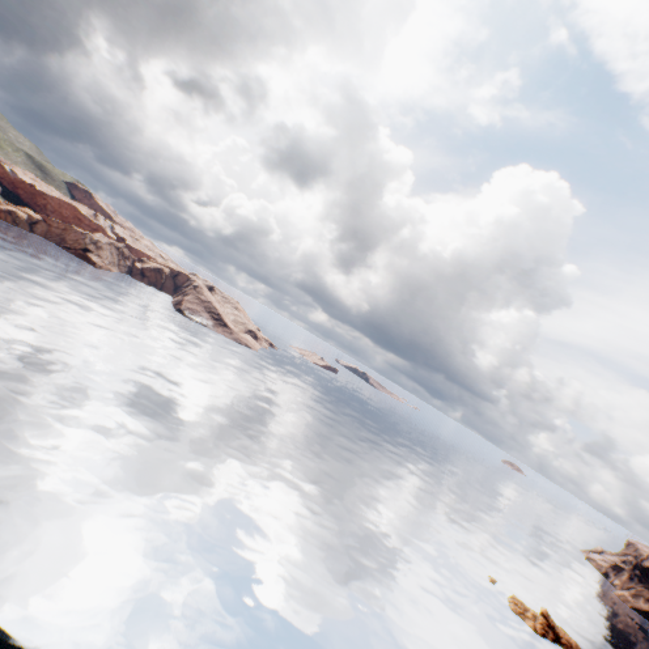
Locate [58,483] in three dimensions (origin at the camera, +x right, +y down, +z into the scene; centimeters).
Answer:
(-1985, 1194, 3089)

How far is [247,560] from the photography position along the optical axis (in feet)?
115

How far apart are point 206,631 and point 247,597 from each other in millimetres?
5193

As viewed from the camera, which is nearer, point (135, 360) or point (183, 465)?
point (183, 465)

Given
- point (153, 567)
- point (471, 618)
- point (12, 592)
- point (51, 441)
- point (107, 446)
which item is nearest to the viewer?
point (12, 592)

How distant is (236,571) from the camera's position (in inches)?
1297

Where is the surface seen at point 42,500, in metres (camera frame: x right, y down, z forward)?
(-19.41, 12.19, 28.51)

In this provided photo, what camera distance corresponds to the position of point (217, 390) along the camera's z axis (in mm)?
75258

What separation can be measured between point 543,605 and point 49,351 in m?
80.2

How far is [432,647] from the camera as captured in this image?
38.4 meters

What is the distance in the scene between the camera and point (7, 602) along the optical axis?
2103 centimetres

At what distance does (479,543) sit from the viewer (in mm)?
77194

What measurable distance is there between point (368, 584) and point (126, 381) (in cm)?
3866

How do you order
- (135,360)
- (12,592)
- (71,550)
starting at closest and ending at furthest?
1. (12,592)
2. (71,550)
3. (135,360)

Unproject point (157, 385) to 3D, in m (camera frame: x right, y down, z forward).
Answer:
(-24.51, 9.10, 61.08)

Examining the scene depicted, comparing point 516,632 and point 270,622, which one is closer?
point 270,622

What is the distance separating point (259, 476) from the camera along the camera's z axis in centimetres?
5140

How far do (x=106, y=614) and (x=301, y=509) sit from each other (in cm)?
2832

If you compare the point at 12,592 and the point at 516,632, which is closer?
the point at 12,592

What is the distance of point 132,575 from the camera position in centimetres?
2703

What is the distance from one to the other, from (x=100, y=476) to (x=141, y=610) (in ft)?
42.2

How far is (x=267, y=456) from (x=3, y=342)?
35.2m

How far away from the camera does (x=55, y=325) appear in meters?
60.8
